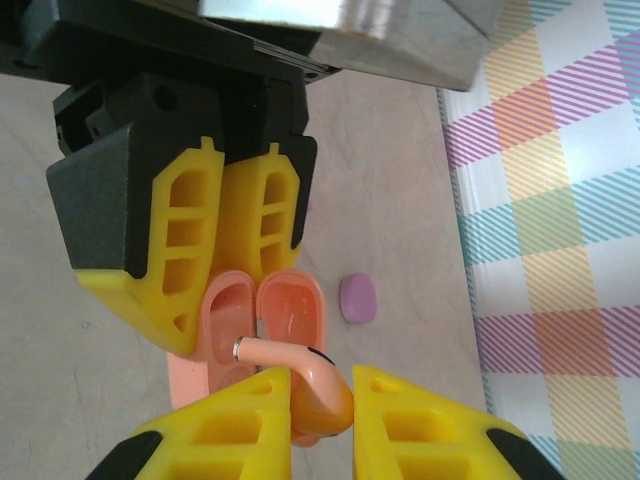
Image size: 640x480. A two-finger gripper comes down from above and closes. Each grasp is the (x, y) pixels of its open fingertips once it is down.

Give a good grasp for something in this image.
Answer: [[339, 267], [355, 335]]

